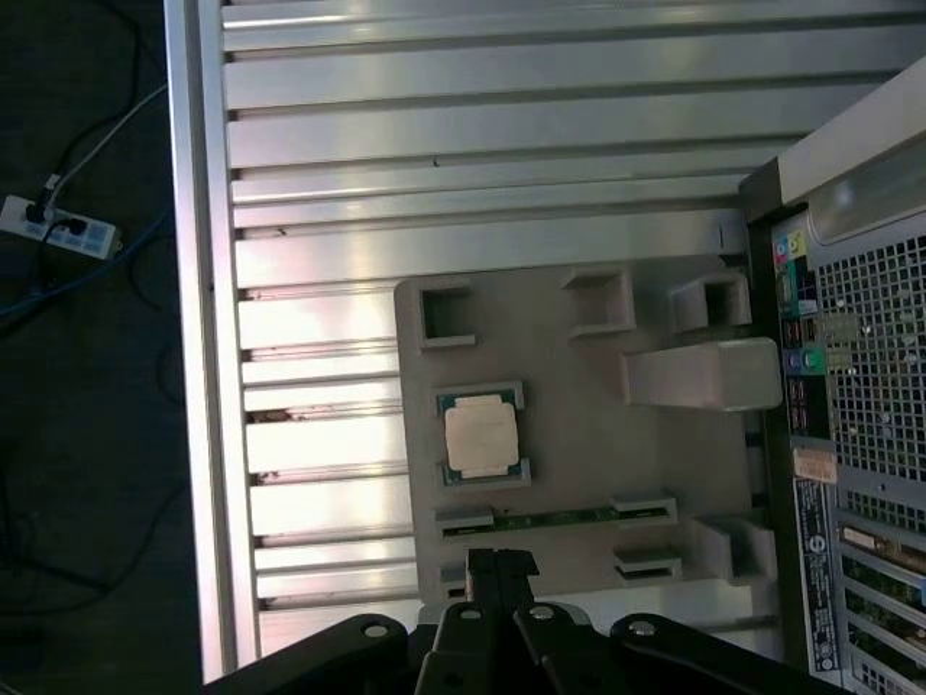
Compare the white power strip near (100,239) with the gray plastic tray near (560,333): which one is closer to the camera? The gray plastic tray
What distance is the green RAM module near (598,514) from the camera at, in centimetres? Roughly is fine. 36 centimetres
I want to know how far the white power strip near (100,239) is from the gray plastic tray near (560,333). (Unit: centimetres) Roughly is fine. 116 centimetres
